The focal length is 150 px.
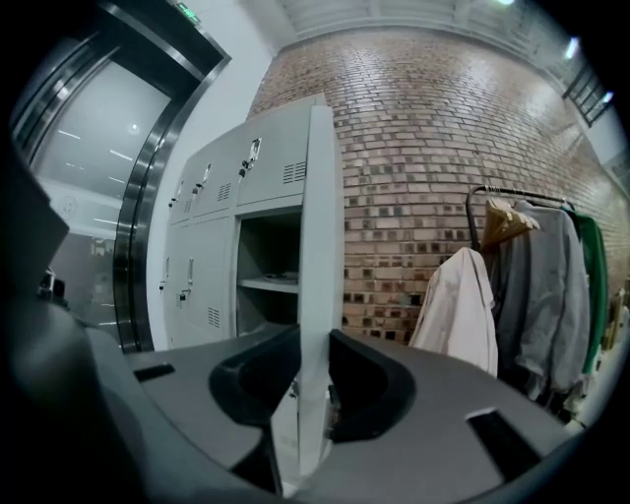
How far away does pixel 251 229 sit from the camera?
51.4 centimetres

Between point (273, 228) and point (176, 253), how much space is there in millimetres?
486

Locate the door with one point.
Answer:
(320,178)

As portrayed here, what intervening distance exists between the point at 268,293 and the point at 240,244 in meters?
0.285

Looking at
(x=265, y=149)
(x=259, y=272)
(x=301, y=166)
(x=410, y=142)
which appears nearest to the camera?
(x=301, y=166)

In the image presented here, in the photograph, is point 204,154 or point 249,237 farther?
point 204,154

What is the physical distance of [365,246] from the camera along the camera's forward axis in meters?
0.684

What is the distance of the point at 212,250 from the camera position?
0.450 metres

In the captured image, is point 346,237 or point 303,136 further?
point 346,237

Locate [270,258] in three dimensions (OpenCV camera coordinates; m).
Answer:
(-0.197, 0.034, 0.633)

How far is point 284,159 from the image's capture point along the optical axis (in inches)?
15.31

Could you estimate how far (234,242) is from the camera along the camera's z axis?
425mm

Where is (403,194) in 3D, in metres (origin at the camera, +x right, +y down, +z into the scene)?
(0.432, -0.277, 0.644)

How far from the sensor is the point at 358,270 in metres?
0.686

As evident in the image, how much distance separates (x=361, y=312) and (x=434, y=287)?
34.8 cm

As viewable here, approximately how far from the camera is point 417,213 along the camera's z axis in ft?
2.021

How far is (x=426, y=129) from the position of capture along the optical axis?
61.0 centimetres

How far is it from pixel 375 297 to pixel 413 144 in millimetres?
859
